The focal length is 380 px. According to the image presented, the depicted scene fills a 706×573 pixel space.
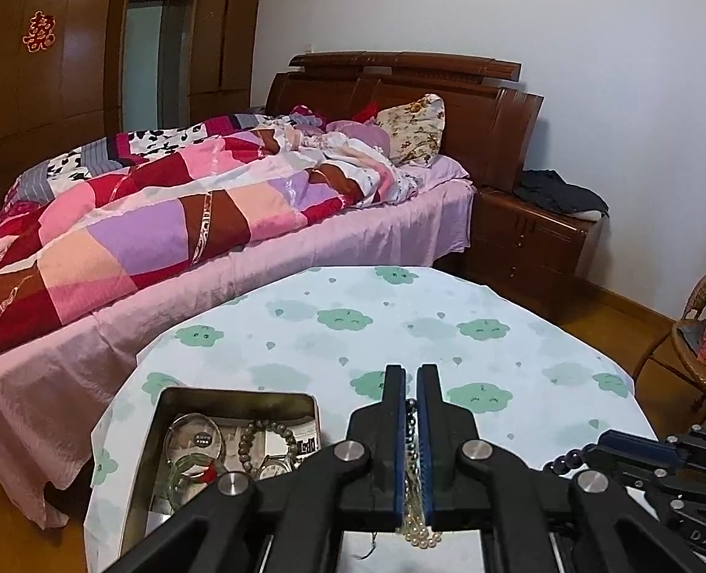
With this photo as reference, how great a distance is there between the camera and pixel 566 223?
1.302 metres

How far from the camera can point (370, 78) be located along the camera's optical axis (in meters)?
1.991

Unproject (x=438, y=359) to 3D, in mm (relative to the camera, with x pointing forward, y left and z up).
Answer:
(431, -100, -88)

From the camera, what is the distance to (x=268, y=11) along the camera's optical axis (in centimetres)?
268.4

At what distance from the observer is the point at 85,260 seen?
0.694m

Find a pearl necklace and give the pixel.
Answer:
[418,523]

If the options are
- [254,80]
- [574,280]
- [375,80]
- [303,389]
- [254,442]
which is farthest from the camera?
[254,80]

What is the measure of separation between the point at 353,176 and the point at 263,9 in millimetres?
2729

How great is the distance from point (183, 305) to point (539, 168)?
5.480 feet

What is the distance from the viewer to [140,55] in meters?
2.795

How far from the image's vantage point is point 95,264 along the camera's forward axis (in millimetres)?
703

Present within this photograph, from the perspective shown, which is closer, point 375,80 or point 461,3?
point 461,3

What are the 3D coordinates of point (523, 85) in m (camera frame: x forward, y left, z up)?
(1.524, -0.811, 1.003)

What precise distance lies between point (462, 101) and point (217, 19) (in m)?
2.467

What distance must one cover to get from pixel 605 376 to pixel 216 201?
3.190 feet

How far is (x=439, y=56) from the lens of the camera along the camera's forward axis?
65.51 inches

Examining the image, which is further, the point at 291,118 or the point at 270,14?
the point at 270,14

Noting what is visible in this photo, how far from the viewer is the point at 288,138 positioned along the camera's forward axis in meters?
1.606
